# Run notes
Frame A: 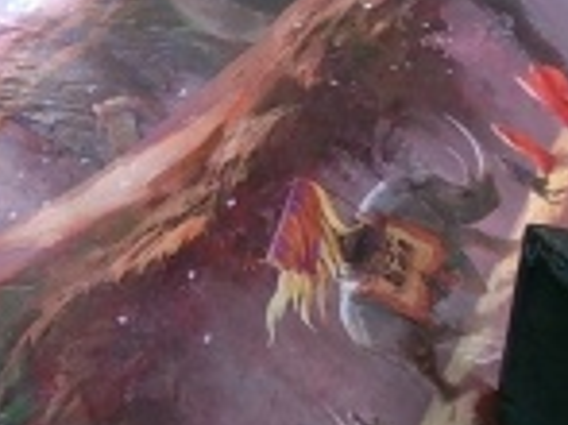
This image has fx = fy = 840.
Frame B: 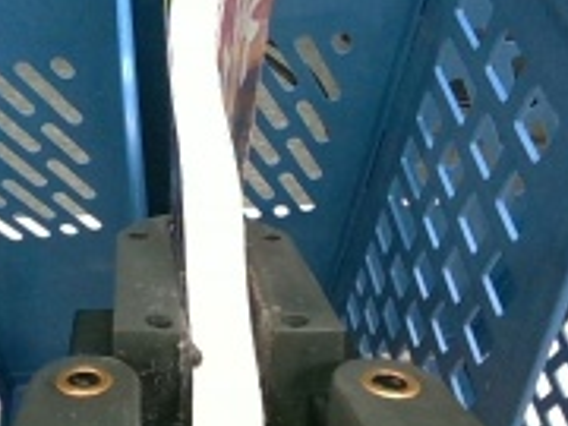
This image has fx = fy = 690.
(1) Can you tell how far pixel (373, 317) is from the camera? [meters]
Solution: approx. 0.270 metres
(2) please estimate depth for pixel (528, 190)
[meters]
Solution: approx. 0.160 metres
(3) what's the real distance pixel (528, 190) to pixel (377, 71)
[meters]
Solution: approx. 0.077 metres
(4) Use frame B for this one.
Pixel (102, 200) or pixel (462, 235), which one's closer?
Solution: pixel (462, 235)
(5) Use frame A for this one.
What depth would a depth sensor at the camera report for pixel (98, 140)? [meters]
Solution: approx. 0.116 metres
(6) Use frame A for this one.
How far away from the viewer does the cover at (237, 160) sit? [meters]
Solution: approx. 0.119 metres
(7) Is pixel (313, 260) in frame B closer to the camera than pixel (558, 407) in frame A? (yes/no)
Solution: no
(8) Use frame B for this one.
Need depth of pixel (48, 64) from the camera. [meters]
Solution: approx. 0.192 metres
